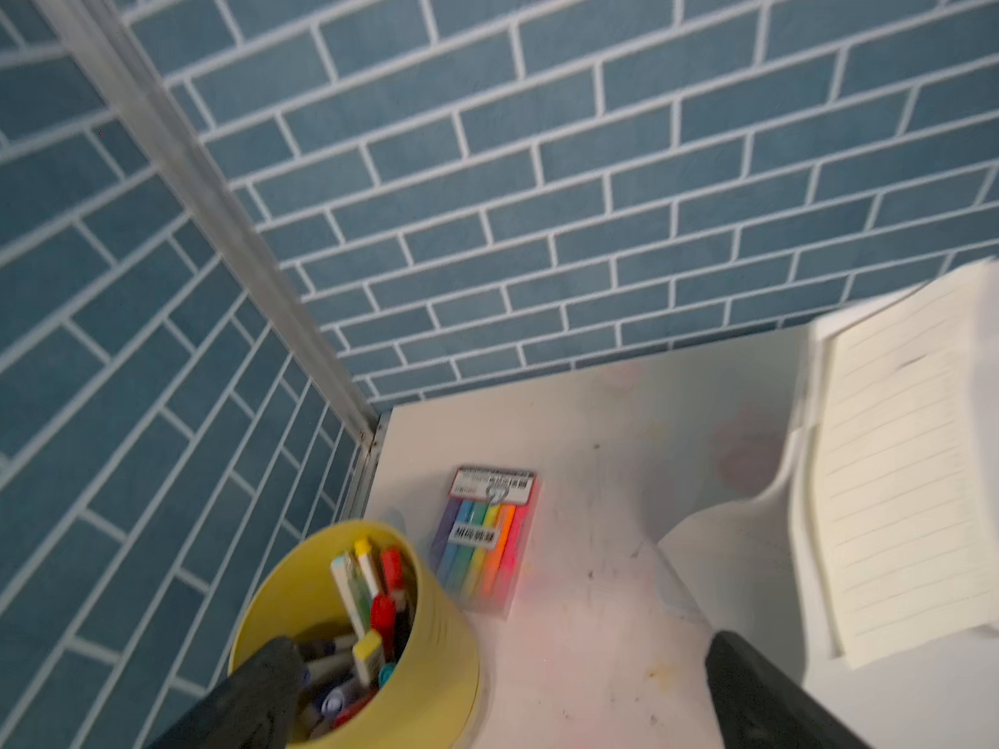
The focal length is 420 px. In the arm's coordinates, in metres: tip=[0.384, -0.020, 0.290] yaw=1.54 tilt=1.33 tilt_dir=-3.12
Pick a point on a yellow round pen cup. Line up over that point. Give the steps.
Yellow round pen cup: at (435, 653)
Spot straight below the gripper: below the picture
Gap right in the picture ≈ -0.078 m
Gap up in the picture ≈ 0.058 m
Picture right, in the arm's axes = (cos(yaw), sin(yaw)) = (cos(1.54), sin(1.54)) = (0.031, 1.000)
Picture up, in the arm's axes = (-sin(yaw), cos(yaw)) = (-1.000, 0.031)
Move = gap right × picture right + gap up × picture up = -0.078 × (0.031, 1.000) + 0.058 × (-1.000, 0.031) = (-0.060, -0.076) m
Target = tip + move = (0.384, -0.020) + (-0.060, -0.076) = (0.324, -0.096) m
Distance to move = √((-0.060)² + (-0.076)²) = 0.097 m
Lined up before the move (within 0.02 m)? 0.097 ≥ 0.02, so no
